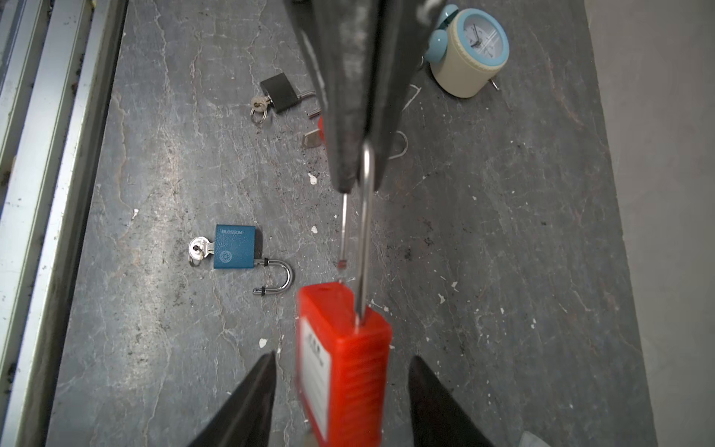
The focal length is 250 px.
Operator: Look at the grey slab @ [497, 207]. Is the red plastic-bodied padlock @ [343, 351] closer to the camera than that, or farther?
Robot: Closer.
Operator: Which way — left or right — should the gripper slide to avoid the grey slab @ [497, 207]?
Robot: Left.
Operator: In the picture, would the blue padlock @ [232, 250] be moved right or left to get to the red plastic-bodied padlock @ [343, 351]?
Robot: Right.
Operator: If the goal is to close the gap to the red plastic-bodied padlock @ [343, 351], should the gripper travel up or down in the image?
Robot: Up.
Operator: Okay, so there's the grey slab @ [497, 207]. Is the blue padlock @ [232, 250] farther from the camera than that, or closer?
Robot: Closer.
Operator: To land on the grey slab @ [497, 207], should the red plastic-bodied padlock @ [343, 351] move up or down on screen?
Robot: Up.
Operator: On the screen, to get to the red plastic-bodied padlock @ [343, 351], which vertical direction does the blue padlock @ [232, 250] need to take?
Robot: Down.
